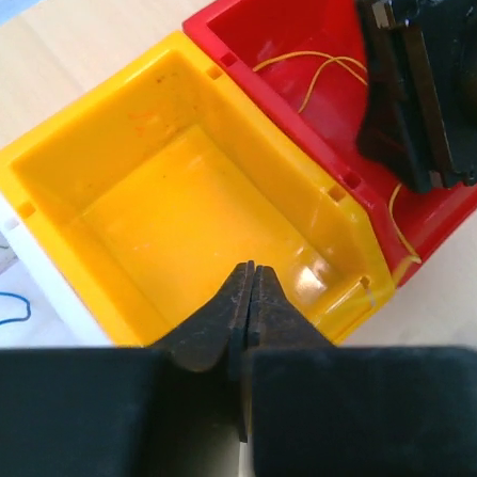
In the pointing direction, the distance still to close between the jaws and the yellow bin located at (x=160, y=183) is 11.3 centimetres.
